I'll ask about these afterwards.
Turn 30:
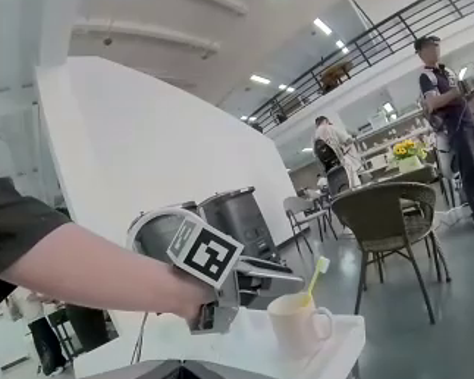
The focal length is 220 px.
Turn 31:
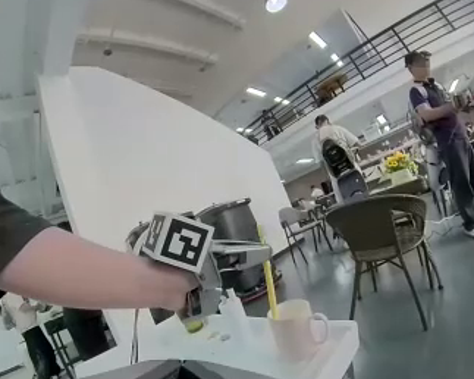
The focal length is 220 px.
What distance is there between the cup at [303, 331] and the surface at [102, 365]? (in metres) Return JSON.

{"value_m": 0.66}

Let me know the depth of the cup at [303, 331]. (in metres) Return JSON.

{"value_m": 0.34}

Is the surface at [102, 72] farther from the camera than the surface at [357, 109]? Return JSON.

{"value": false}

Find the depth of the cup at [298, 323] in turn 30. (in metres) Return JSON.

{"value_m": 0.32}

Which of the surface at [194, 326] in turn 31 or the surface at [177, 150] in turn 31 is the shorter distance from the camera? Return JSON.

{"value": "surface at [194, 326] in turn 31"}

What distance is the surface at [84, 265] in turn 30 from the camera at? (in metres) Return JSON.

{"value_m": 0.20}

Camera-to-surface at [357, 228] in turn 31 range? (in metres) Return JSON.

{"value_m": 1.09}

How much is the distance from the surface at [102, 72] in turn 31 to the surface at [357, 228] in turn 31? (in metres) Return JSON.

{"value_m": 3.49}

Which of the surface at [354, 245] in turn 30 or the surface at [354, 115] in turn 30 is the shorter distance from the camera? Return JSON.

{"value": "surface at [354, 245] in turn 30"}

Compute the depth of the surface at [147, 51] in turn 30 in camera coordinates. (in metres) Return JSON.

{"value_m": 4.93}

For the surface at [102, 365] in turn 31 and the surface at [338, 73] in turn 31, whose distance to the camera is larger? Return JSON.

{"value": "surface at [338, 73] in turn 31"}

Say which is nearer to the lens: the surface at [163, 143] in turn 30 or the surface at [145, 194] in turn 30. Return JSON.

{"value": "surface at [145, 194] in turn 30"}

